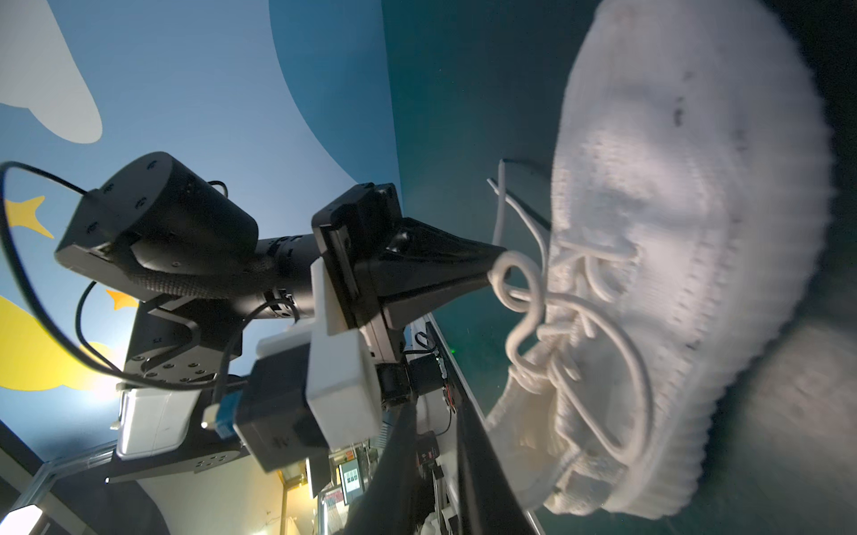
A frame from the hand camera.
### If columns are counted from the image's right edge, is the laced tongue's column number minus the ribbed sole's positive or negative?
Positive.

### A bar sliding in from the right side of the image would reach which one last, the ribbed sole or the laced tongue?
The laced tongue.

